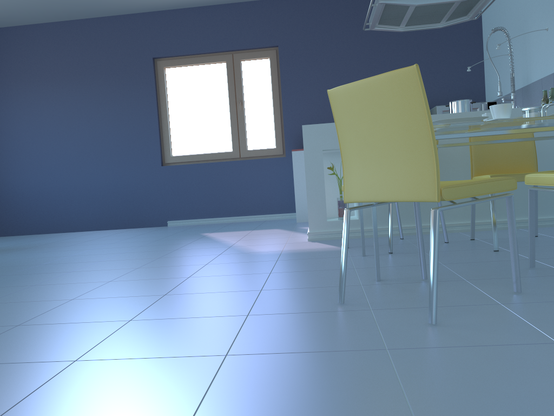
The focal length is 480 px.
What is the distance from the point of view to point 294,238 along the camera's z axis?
358 cm

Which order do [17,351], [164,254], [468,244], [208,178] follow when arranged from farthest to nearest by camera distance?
1. [208,178]
2. [164,254]
3. [468,244]
4. [17,351]

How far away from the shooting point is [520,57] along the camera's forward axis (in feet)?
14.2

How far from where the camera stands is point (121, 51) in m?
5.62

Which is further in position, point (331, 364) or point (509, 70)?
point (509, 70)

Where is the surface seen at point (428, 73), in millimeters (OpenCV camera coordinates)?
(1678, -1492, 5323)

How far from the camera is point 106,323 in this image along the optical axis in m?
1.55

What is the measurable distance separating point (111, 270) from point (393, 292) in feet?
5.31

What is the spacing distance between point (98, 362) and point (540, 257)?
6.26ft

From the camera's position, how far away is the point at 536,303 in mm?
1441

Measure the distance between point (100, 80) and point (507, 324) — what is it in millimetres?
5458

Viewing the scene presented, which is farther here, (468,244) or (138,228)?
(138,228)

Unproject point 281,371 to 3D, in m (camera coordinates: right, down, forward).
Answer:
(0.01, 0.36, 1.05)

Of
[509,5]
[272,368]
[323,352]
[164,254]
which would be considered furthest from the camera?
[509,5]

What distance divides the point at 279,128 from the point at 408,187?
429 centimetres

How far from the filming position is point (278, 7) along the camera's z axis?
543 centimetres

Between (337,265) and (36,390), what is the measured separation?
4.93ft

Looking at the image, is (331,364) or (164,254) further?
(164,254)

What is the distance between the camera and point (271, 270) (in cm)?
230

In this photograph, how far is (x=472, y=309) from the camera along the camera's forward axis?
1.43 meters

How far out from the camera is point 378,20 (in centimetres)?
366

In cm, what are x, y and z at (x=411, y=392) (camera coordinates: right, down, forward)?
(25, 35, 91)

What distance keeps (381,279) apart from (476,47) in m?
4.30
